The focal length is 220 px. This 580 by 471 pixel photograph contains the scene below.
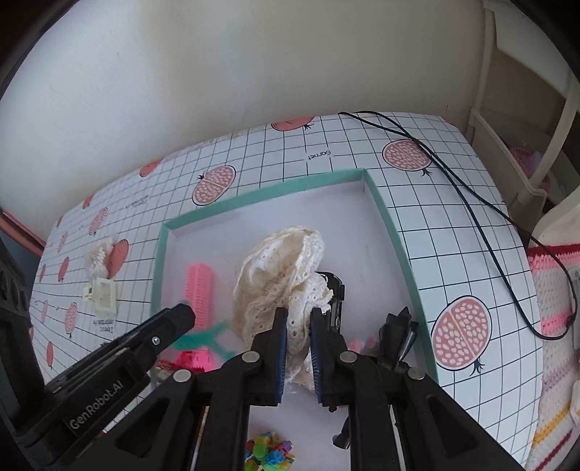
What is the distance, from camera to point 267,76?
28.4 centimetres

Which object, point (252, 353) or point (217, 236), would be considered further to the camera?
point (217, 236)

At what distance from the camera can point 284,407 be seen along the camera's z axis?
150 mm

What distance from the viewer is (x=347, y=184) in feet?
0.70

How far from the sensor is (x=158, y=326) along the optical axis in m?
0.11

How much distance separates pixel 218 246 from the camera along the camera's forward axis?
228mm

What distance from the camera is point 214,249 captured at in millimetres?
228

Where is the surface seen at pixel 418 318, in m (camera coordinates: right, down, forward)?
(0.091, 0.046, 0.141)

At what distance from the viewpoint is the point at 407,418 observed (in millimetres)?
50

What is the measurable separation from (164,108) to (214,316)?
413 millimetres

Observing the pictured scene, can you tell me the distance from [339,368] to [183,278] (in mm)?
203

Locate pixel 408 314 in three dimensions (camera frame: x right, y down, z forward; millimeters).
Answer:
(83, 43, 143)

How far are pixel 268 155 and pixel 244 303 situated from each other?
8.68 inches

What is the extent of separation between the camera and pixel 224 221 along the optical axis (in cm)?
23.7

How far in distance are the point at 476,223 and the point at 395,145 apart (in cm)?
14.8

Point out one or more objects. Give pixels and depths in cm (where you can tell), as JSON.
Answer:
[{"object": "teal-rimmed box", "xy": [388, 225], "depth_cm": 17.6}, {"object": "cream lace scrunchie", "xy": [286, 275]}]

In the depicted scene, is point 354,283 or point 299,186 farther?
point 299,186

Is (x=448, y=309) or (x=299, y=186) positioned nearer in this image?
(x=448, y=309)
